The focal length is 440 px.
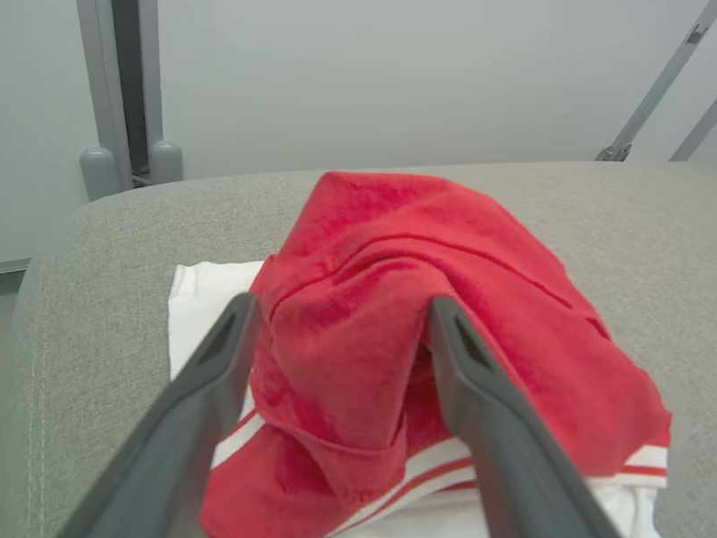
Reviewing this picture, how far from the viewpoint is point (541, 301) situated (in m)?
0.139

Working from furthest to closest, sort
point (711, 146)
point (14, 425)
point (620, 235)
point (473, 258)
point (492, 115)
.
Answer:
point (711, 146) > point (492, 115) > point (620, 235) > point (14, 425) > point (473, 258)

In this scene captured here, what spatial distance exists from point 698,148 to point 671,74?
176mm

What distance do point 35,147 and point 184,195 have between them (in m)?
0.307

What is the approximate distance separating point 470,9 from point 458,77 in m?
0.104

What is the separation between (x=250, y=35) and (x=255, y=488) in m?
0.536

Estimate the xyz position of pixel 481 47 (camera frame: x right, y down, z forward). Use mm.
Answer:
(193, -351, 699)

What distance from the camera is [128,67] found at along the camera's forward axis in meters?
0.490

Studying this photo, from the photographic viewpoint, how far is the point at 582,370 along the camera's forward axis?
0.136 meters

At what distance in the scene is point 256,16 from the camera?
0.518 meters

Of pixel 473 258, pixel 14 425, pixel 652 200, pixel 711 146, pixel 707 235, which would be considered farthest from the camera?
pixel 711 146

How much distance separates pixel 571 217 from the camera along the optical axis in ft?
1.344

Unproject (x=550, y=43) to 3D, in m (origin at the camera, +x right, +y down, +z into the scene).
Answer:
(0.327, -0.387, 0.753)

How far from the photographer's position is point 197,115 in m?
0.569

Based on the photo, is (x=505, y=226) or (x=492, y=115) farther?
(x=492, y=115)

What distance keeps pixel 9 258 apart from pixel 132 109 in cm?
27.4

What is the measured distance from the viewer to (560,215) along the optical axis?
0.406 meters

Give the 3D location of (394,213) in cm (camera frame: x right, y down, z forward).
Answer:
(1.2, -2.0, 15.6)

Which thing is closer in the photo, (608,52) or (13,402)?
(13,402)

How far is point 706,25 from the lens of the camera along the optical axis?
894mm

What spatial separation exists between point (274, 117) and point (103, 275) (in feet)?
1.411

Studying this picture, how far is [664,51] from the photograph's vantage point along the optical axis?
2.960 feet

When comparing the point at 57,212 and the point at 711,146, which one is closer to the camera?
the point at 57,212
